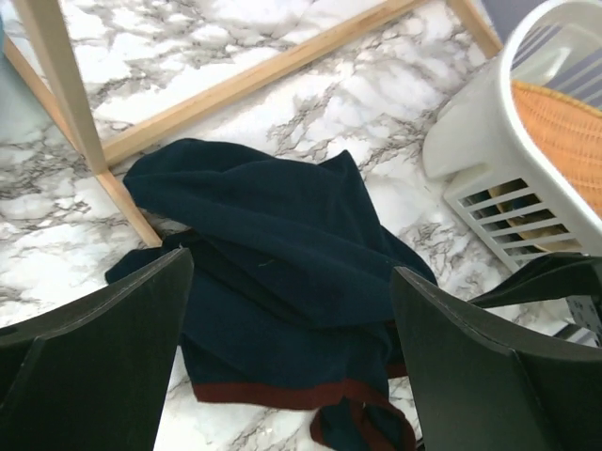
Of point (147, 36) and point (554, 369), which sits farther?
point (147, 36)

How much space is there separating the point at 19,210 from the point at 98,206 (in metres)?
0.061

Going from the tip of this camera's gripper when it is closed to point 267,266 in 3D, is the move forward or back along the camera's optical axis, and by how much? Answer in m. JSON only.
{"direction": "forward", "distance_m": 0.130}

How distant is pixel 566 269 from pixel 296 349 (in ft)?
0.668

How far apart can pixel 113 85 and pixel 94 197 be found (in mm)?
119

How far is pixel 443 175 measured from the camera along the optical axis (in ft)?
1.482

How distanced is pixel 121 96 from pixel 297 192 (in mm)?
212

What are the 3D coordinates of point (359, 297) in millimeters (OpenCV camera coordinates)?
(43, 52, 283)

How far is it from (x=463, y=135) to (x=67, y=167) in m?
0.405

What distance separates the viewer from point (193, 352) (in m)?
0.308

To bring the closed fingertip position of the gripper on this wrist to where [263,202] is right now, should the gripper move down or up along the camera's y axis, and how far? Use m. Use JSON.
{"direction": "up", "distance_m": 0.041}

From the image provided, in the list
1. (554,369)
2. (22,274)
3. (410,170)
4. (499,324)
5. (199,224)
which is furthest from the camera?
(410,170)

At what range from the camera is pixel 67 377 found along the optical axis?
7.5 cm

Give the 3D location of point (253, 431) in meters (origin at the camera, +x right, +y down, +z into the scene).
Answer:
(-0.047, 0.190, 0.344)

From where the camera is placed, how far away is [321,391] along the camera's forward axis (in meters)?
0.296

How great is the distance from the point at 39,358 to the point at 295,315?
23.1cm

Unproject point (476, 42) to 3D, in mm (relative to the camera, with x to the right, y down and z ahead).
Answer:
(284, -308, 599)

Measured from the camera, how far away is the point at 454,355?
0.087m

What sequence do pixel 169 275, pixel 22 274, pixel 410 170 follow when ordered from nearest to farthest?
pixel 169 275 → pixel 22 274 → pixel 410 170

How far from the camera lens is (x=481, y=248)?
0.500m

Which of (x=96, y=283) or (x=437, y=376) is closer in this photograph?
(x=437, y=376)

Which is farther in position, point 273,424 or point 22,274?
point 273,424

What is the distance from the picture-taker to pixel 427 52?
55.0 centimetres

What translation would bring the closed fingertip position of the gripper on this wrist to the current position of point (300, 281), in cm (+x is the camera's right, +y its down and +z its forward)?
(0.4, 2.0, 12.9)

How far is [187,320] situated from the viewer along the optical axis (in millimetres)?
291

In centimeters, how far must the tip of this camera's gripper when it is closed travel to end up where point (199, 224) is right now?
13.7

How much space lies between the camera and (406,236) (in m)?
0.459
